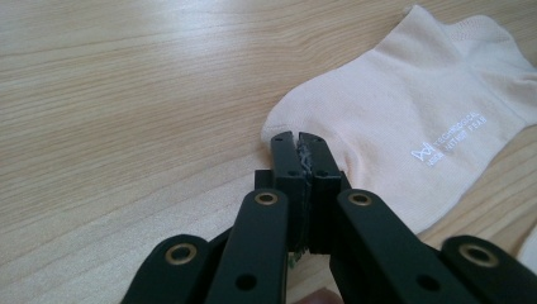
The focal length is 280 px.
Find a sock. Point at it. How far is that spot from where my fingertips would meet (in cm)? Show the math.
Where the fingertips would meet: pixel (292, 170), depth ≈ 11.4 cm
Sock: pixel (419, 109), depth ≈ 13.8 cm
Forward = object depth - fingertip depth = 13.8 - 11.4 = 2.4 cm
Right of the fingertips ≈ 6.7 cm
Down from the fingertips ≈ -2.9 cm
Distance = √(forward² + right² + down²) = √(2.4² + 6.7² + (-2.9)²) = 7.7 cm
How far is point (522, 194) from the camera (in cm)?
12.6
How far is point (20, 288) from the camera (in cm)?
8.8
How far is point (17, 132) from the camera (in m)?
0.112
